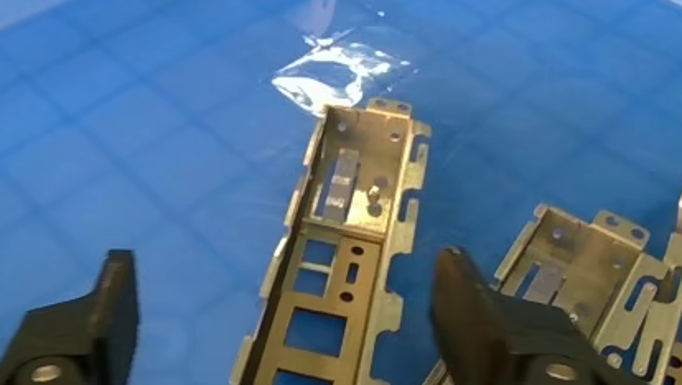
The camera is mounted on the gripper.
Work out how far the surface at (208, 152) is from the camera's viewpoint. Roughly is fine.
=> 0.25 metres.
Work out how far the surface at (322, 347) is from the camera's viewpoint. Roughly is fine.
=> 0.20 metres.
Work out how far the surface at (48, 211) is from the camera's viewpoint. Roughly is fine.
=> 0.23 metres.
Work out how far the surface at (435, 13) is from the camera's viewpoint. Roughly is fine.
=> 0.32 metres.
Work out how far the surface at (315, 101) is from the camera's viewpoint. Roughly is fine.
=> 0.27 metres.
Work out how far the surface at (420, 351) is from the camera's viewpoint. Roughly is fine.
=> 0.20 metres.
